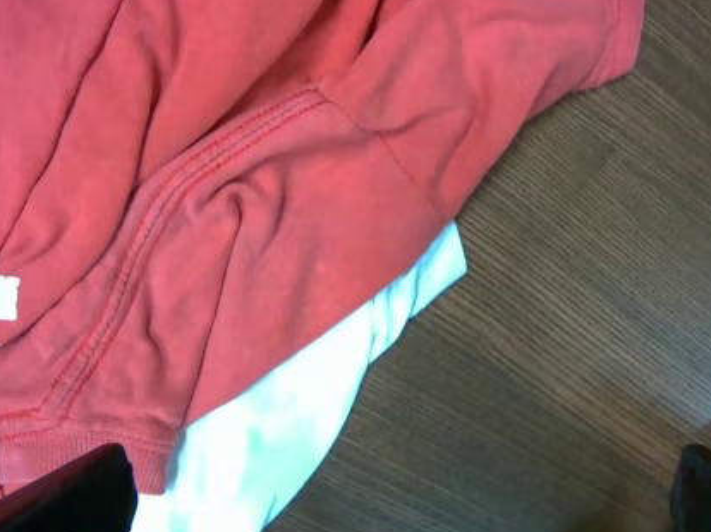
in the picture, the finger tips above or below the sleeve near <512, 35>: Below.
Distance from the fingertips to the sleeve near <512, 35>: 156 millimetres.
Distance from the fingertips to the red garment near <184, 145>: 130 millimetres.
